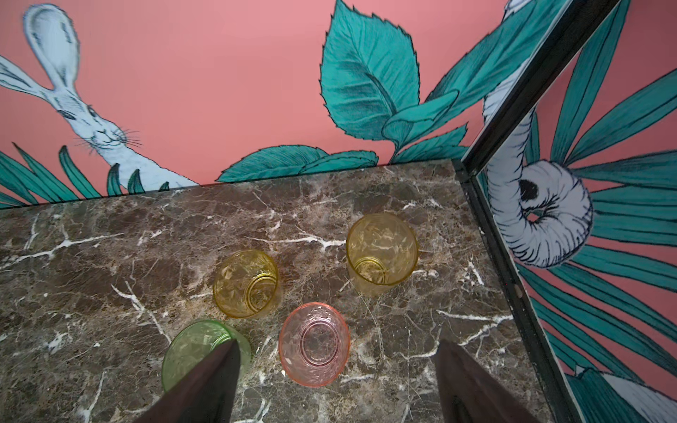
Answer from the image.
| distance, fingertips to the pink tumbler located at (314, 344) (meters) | 0.29 |
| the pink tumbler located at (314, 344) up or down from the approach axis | down |
